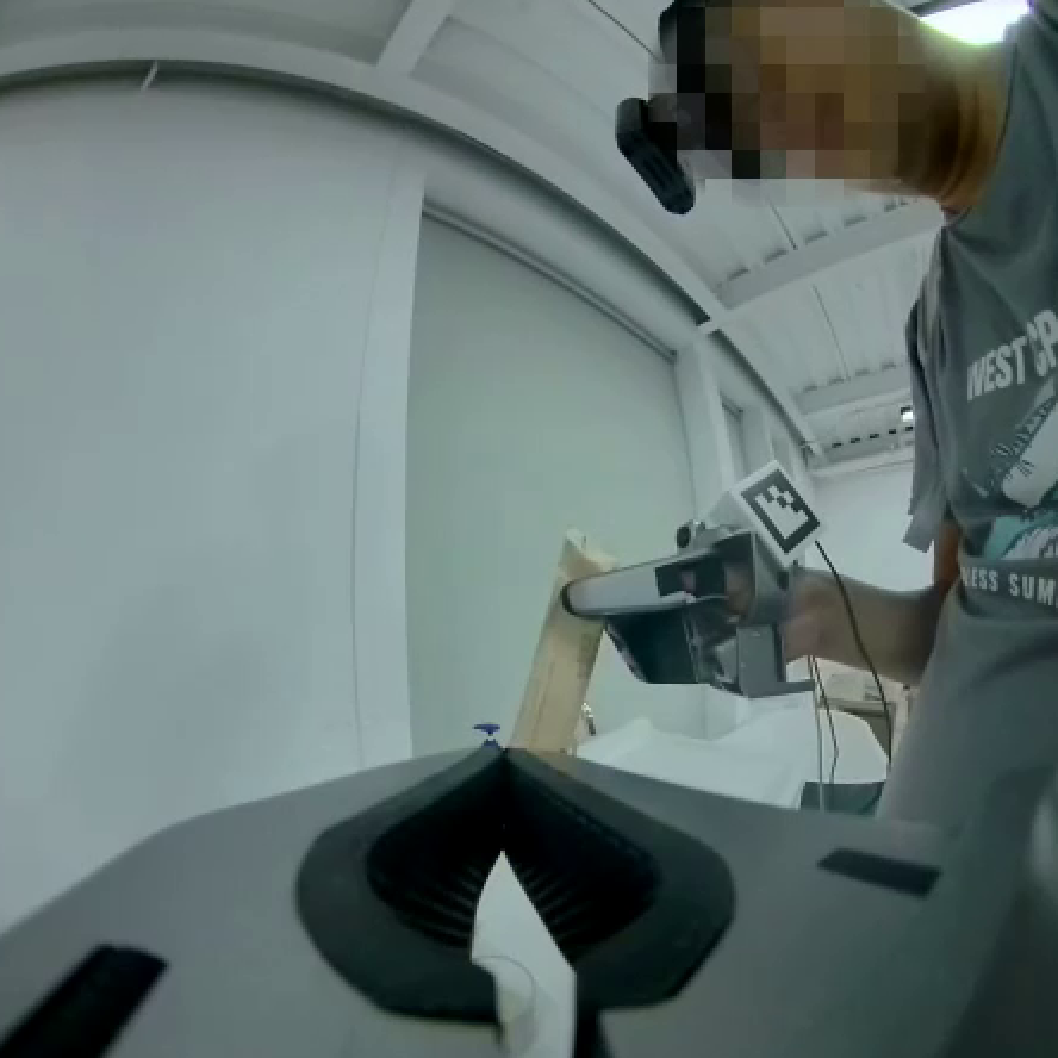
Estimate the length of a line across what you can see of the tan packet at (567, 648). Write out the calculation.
Real size ≈ 4.0 cm
Edge pixels: (540, 641), (595, 656)
Apparent size = √((595 − 540)² + (656 − 641)²) = 57 px
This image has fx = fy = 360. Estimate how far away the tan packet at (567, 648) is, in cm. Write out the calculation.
Distance = focal length × real size ÷ apparent size = 360 × 4.0 ÷ 57 = 25.3 cm
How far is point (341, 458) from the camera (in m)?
0.582
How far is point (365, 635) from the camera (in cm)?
59.2
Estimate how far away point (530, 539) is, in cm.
101.4
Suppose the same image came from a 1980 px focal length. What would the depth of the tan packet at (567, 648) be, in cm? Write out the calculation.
Distance = focal length × real size ÷ apparent size = 1980 × 4.0 ÷ 57 = 138.9 cm
